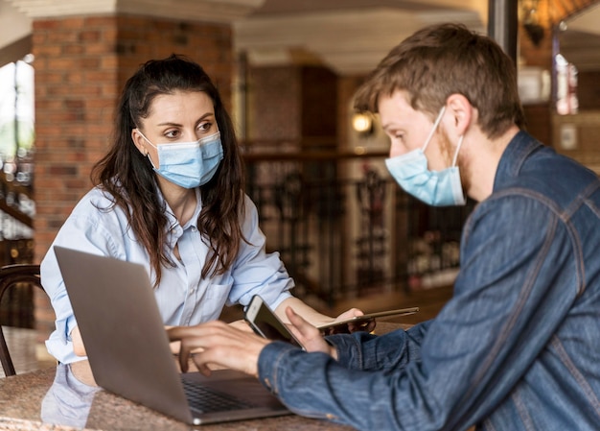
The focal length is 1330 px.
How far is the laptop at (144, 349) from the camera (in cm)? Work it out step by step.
Edge pixels: (56, 247), (232, 421)
Actual size ≈ 35.0 cm
Apparent size = √((232 - 56)² + (421 - 247)²) = 247 px
Distance = focal length × actual size / apparent size = 1330 × 35.0 / 247 = 188.5 cm
